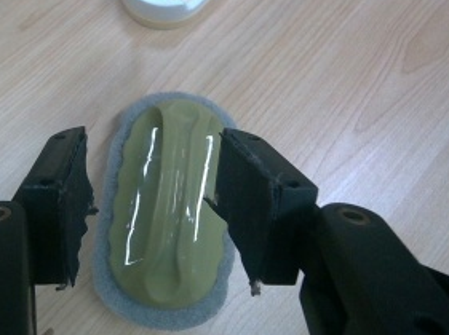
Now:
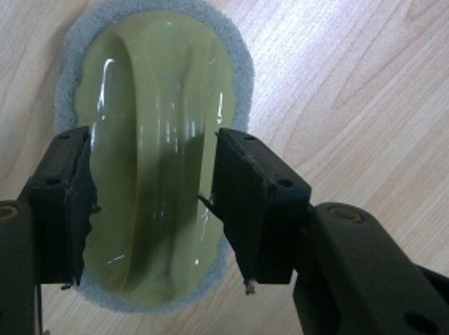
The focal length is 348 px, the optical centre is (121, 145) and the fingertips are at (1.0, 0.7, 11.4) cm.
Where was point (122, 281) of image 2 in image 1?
[137, 282]
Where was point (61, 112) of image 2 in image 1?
[113, 155]
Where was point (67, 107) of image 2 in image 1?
[118, 153]
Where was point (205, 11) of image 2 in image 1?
[211, 105]
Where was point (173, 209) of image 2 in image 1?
[179, 216]
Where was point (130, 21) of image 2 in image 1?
[164, 102]
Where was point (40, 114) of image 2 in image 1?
[97, 165]
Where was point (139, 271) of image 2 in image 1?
[149, 271]
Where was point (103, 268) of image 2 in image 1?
[120, 272]
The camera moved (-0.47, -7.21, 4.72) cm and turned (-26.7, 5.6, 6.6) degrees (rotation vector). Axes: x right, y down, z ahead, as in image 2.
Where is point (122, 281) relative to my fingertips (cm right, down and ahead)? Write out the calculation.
Same point in image 1: (137, 282)
Lens distortion: small
Corrected for the turn = (137, 282) rotated by (26.7, -5.6, -6.6) degrees = (108, 113)
Parallax in y = 113 - 281 = -168 px
Pixels from centre = 113 - 145 = -32 px
Depth = (focal length × move down - pixels from centre × move ahead) / parallax = (348 × (-7.21) - (-32) × 4.72) / (-168) = (-2509.08 - (-151.04)) / (-168) = -2358.04 / (-168) = 14.0 cm
Right of the camera = (x - centre x) × depth / focal length = (122 - 121) × 14.0 / 348 = 0.0 cm
Down from the camera = (y - centre y) × depth / focal length = (281 - 145) × 14.0 / 348 = 5.5 cm
From the fingertips = (right, down, depth) - fingertips = (0.0, 5.5, 14.0) - (1.0, 0.7, 11.4) = (-1.0, 4.8, 2.6) cm
Between the fingers? no
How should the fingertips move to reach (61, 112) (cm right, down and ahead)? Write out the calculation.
Same point in image 1: (113, 155)
Lens distortion: small
Corrected for the turn = (113, 155) rotated by (26.7, -5.6, -6.6) degrees = (67, -15)
Parallax in y = -15 - 112 = -127 px
Pixels from centre = -15 - 145 = -160 px
Depth = (focal length × move down - pixels from centre × move ahead) / parallax = (348 × (-7.21) - (-160) × 4.72) / (-127) = (-2509.08 - (-755.2)) / (-127) = -1753.88 / (-127) = 13.8 cm
Right of the camera = (x - centre x) × depth / focal length = (61 - 121) × 13.8 / 348 = -2.4 cm
Down from the camera = (y - centre y) × depth / focal length = (112 - 145) × 13.8 / 348 = -1.3 cm
From the fingertips = (right, down, depth) - fingertips = (-2.4, -1.3, 13.8) - (1.0, 0.7, 11.4) = (-3.4, -2.0, 2.4) cm
Between the fingers? no
